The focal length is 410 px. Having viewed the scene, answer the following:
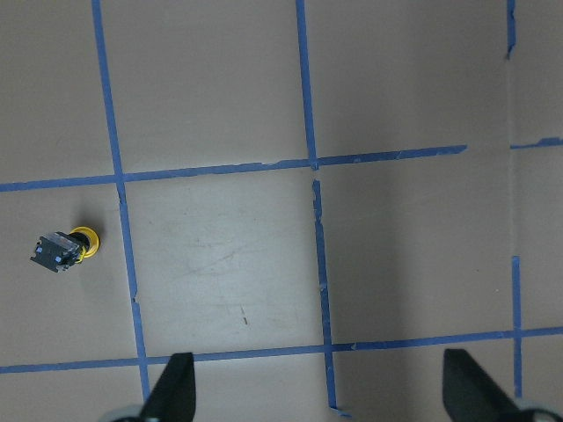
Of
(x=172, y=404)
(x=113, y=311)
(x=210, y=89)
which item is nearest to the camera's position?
(x=172, y=404)

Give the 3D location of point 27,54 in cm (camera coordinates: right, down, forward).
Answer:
(-30.8, -19.0, 48.8)

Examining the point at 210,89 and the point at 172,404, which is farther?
the point at 210,89

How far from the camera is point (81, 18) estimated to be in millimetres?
483

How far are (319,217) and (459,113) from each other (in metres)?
0.208

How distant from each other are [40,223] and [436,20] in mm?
541

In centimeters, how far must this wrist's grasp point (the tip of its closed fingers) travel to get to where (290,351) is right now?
38.3

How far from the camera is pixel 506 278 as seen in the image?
0.508 m

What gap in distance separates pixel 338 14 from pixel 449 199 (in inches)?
10.12

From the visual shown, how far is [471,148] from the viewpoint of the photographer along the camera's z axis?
1.613 feet

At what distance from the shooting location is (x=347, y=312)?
517 mm

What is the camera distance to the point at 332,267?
0.511 m

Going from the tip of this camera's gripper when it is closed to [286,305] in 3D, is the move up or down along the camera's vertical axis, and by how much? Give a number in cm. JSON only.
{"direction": "down", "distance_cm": 6.0}

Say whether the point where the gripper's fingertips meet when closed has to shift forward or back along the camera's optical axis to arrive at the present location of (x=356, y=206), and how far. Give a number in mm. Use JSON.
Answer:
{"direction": "forward", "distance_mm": 342}

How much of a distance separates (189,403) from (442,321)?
45.0cm

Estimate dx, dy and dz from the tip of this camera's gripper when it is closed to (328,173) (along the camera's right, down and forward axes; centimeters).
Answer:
(4.2, -10.5, 33.8)

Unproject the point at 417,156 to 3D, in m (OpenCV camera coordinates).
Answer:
(0.161, -0.068, 0.494)

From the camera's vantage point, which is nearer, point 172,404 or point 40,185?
point 172,404

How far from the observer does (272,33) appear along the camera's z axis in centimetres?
48.1

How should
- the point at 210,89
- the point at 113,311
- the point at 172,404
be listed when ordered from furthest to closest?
the point at 113,311, the point at 210,89, the point at 172,404

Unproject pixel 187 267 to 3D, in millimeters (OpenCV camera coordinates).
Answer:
(-121, 69, 515)

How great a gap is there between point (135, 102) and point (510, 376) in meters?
0.585

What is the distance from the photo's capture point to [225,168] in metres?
0.500

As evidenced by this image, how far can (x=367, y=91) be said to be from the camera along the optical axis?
0.486m

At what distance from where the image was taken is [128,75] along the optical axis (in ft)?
1.604

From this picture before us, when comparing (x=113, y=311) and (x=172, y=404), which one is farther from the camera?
(x=113, y=311)

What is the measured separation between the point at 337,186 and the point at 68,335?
1.296 ft
